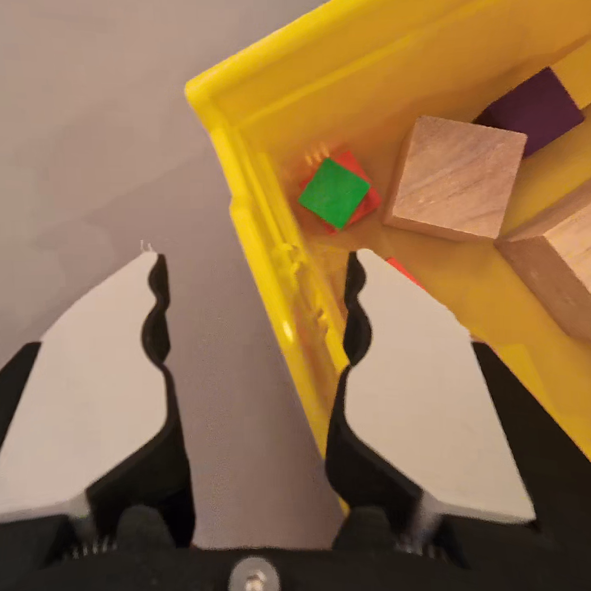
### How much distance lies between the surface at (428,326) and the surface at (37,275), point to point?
About 0.224 m

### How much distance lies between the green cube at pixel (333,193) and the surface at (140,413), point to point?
About 0.115 m

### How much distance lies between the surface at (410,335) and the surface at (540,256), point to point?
About 0.098 m

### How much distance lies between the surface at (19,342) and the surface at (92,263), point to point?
About 0.067 m

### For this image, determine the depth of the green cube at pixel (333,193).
About 0.162 m

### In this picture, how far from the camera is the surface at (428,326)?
About 0.097 m

